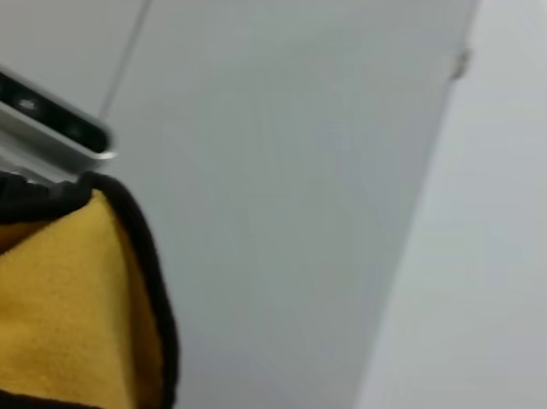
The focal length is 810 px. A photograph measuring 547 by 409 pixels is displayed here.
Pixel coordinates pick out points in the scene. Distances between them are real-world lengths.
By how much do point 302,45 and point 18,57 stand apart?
333 millimetres

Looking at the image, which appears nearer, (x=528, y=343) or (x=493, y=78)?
(x=528, y=343)

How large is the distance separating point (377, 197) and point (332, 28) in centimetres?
21.2

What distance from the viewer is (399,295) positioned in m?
1.006

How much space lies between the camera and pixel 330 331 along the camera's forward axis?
0.980 meters

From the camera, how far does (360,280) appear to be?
1.006 meters

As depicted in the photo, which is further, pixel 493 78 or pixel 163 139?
pixel 493 78

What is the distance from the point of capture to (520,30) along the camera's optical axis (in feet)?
3.447

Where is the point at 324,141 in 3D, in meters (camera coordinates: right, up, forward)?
(0.060, 0.074, 0.975)

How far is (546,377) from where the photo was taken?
792 mm

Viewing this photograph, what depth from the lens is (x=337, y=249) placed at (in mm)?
986

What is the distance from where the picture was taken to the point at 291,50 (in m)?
0.949

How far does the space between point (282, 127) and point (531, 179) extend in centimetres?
28.5

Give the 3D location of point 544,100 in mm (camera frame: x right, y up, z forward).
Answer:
(315, 121, 966)

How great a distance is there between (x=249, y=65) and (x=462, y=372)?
408mm

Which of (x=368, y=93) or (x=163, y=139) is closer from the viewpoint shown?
(x=163, y=139)

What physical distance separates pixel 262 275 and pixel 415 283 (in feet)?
0.646

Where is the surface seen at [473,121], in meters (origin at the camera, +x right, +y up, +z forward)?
(0.251, 0.103, 1.038)

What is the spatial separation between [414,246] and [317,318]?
6.21 inches

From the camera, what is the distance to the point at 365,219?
1013 mm

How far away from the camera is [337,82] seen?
0.987 m
